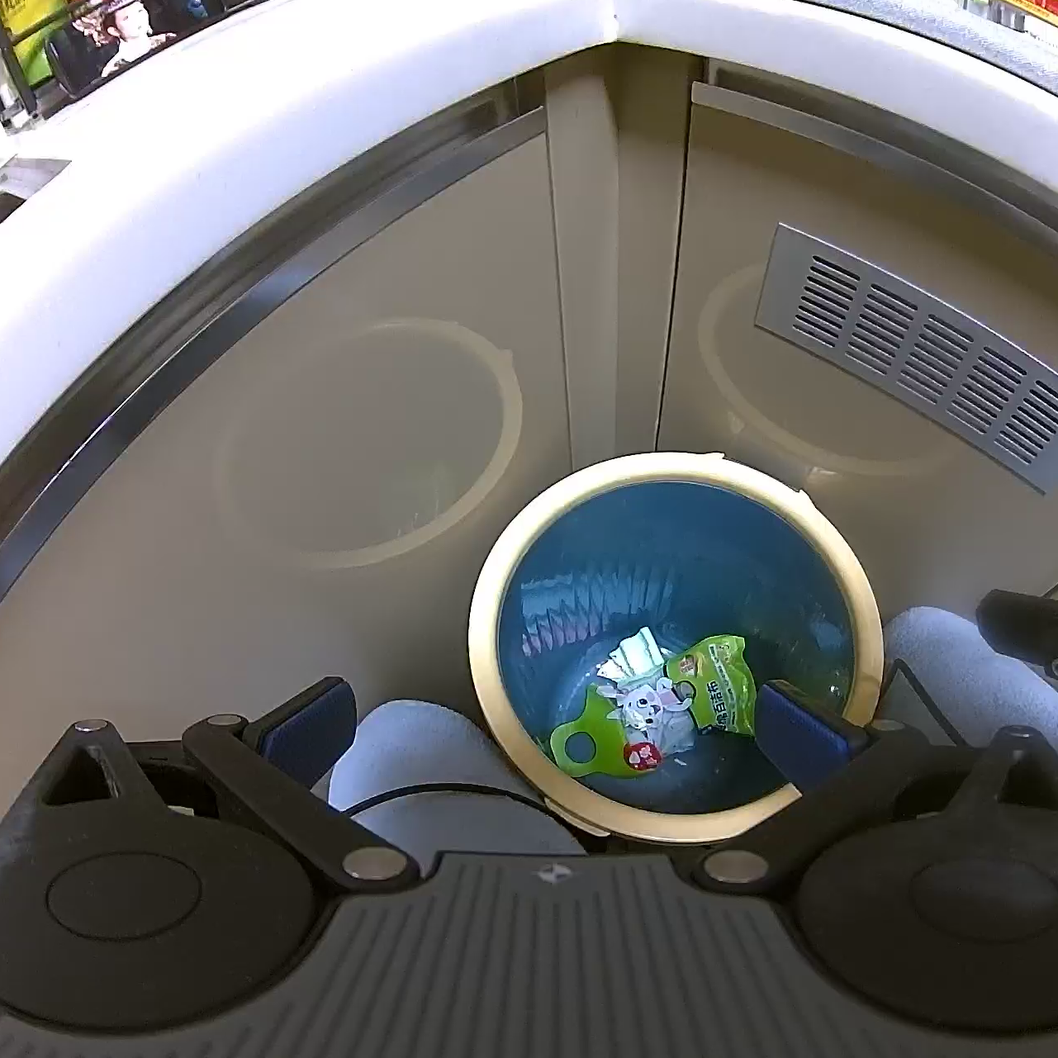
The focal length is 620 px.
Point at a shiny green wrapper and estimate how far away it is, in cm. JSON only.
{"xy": [710, 687], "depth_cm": 57.9}
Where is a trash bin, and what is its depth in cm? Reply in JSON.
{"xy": [677, 819], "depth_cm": 33.7}
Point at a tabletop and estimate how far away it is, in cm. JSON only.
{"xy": [165, 200], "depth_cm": 13.1}
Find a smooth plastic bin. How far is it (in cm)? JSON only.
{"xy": [487, 646], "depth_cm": 39.6}
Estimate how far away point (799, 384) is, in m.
0.40
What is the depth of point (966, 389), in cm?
30.2
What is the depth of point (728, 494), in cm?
46.9
